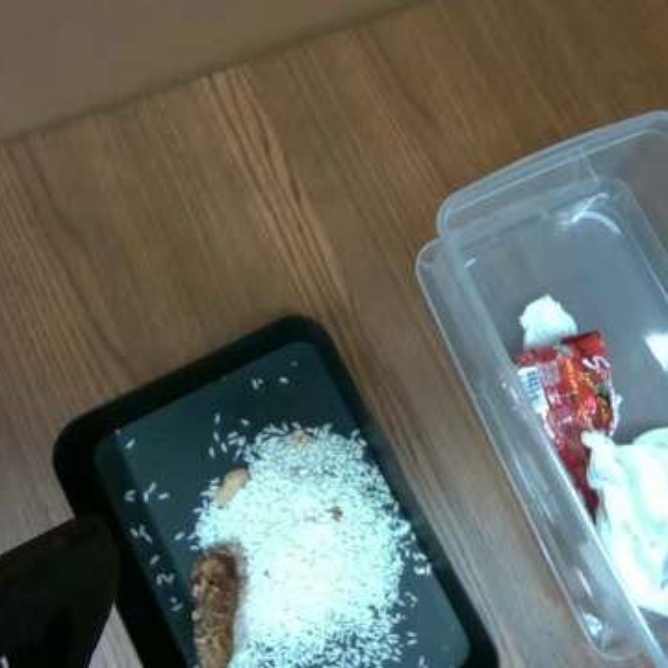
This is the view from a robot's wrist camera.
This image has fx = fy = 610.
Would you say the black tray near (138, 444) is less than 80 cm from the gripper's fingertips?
Yes.
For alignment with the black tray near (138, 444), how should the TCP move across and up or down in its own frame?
18.1 cm left; 17.0 cm down.
